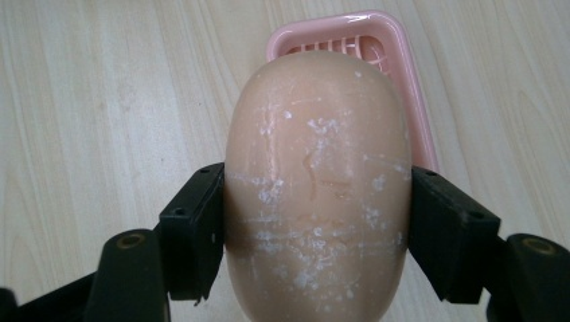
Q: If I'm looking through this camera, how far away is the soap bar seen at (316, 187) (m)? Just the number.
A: 0.071
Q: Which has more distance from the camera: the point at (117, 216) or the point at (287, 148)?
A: point at (117, 216)
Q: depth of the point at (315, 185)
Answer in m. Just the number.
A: 0.071
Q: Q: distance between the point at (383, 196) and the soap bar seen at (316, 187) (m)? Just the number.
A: 0.019
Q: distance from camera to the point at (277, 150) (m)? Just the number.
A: 0.073
